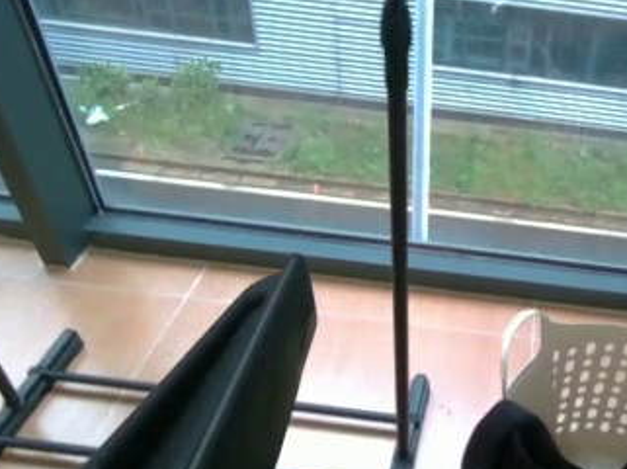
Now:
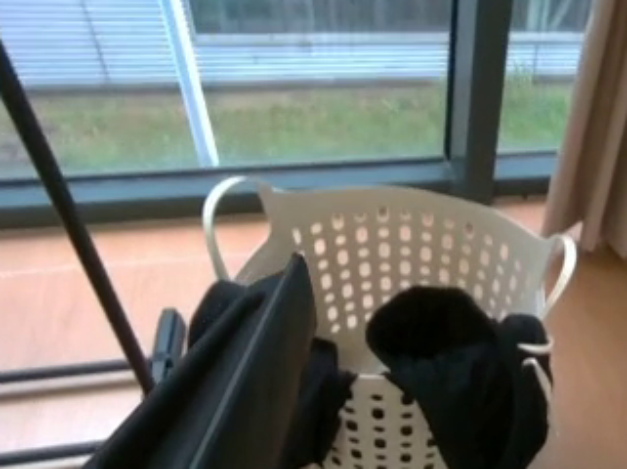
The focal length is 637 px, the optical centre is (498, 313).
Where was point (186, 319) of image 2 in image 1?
[435, 387]
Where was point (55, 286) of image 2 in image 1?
[339, 334]
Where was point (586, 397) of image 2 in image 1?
out of view
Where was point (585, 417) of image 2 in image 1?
out of view
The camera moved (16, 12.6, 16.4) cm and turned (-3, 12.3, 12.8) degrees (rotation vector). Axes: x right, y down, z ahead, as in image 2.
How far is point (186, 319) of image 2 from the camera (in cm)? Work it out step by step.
In image 1: (435, 387)
Lens distortion: small
Corrected for the turn = (435, 387) rotated by (3, -12.3, -12.8) degrees = (309, 384)
Parallax in x = 309 - 186 = 123 px
Pixels from centre = 309 - 498 = -189 px
Depth = (focal length * move right - pixels from centre * move ahead) / parallax = (637 * 16 - (-189) * 16.4) / 123 = (10192 - (-3099.6)) / 123 = 13291.6 / 123 = 108.1 cm
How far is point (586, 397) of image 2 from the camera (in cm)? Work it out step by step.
In image 1: out of view, so can't triangulate
Estimated depth ≈ 104.7 cm
